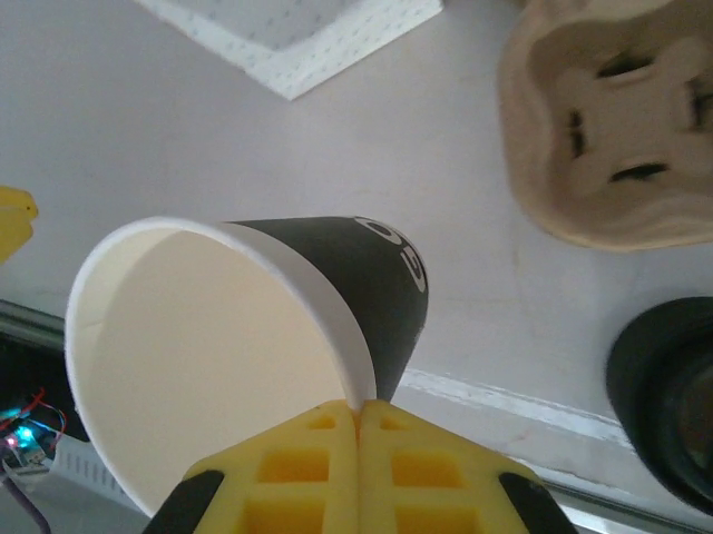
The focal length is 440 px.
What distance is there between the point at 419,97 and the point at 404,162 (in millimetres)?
40

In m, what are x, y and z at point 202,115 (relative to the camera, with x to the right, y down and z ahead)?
(-0.112, -0.112, 0.321)

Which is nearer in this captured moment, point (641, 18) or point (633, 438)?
point (641, 18)

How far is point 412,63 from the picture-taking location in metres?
0.26

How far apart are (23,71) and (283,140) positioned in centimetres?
27.2

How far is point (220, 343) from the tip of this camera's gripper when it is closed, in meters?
0.07

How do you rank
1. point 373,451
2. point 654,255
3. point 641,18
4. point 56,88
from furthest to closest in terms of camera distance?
point 56,88 > point 654,255 > point 641,18 > point 373,451

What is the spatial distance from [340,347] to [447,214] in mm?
195

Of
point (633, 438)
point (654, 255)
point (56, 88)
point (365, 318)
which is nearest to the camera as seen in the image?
point (365, 318)

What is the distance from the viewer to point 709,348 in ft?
0.60

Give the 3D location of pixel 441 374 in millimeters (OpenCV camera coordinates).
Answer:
(55, 67, 273)

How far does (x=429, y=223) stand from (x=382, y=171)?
4.4 cm

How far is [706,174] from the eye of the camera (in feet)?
0.58

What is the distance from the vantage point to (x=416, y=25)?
10.21 inches

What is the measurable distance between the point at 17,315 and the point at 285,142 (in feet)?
1.06

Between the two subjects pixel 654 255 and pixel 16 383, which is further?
pixel 16 383

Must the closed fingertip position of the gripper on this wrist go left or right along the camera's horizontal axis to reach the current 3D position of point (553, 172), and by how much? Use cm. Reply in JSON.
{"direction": "right", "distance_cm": 8.0}

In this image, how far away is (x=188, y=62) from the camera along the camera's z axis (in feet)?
1.05

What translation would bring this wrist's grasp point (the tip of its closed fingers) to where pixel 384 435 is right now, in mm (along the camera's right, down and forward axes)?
(4, -5, -19)

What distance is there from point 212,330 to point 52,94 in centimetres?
35.5

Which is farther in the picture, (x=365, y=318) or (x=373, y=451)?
(x=365, y=318)

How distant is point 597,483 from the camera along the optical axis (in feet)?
0.81

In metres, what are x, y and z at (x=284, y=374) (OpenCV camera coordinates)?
(-0.024, 0.037, 0.152)

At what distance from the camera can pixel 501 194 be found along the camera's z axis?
25.2 centimetres

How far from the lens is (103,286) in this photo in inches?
4.55

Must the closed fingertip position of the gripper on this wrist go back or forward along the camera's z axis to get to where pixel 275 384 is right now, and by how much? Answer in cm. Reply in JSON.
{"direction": "forward", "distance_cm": 5.7}

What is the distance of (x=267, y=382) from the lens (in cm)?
15.1
